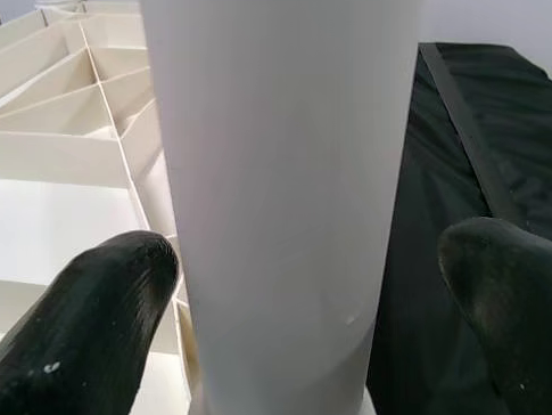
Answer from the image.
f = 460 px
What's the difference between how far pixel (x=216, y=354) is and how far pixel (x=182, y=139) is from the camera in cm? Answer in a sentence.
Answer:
Relative to the camera, pixel (x=216, y=354) is deeper than pixel (x=182, y=139) by 2.3 cm.
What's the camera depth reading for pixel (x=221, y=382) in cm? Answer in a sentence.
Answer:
Pixel (x=221, y=382) sits 9.5 cm from the camera.
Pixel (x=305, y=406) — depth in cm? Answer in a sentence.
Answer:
Looking through the camera, pixel (x=305, y=406) is about 9.3 cm away.
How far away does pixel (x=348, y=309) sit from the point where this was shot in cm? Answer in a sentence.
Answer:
From the look of it, pixel (x=348, y=309) is 8.6 cm from the camera.
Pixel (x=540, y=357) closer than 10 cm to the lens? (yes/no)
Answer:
yes
